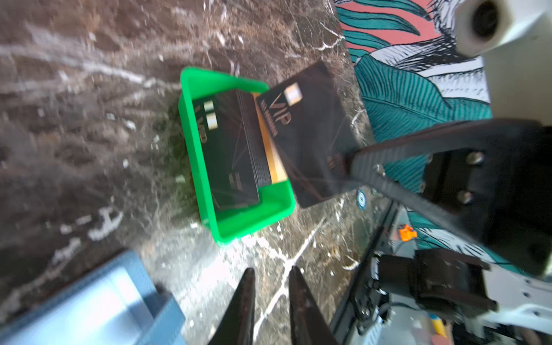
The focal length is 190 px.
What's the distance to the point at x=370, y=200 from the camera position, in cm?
Around 43.8 cm

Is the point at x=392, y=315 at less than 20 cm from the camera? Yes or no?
No

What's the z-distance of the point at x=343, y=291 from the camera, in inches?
Around 12.3 in

